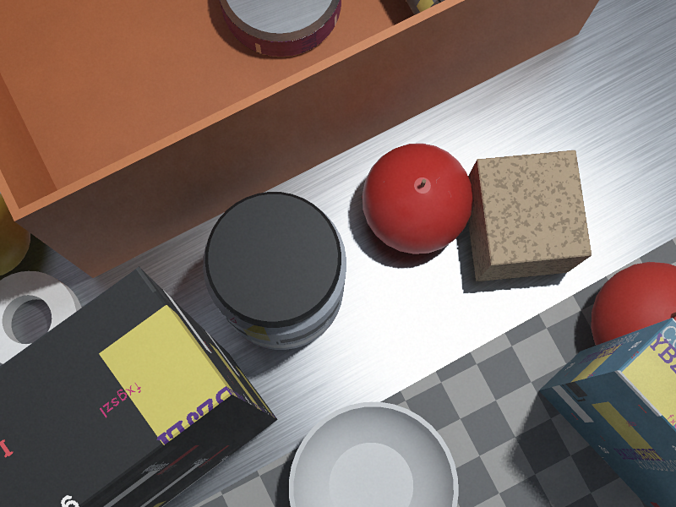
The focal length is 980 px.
Query: depth from camera for the box @ <527, 215>
No need to be exact.
Result: 605 millimeters.
Query: is the camera less than 300 millimeters away from the jar @ <275, 269>
True or false?
Result: False.
Query: What's the distance to pixel <497, 261> from the camera position? No need to be exact.
Result: 599 millimeters.
Query: the depth at pixel <636, 476>? No need to be exact.
Result: 597 millimeters.
Query: Please report the distance between the lens and pixel <280, 130>. No need to be exact.
Result: 565 millimeters.
Query: The jar @ <275, 269> to pixel <280, 130>, how far? No need to be exact.
Result: 83 millimeters.
Query: Give the depth of pixel <161, 395> relative to the camera. No need to be exact.
Result: 320 millimeters.
Query: I'd like to know the distance between pixel <636, 476> and the box @ <527, 215>. No need to be exact.
Result: 172 millimeters.
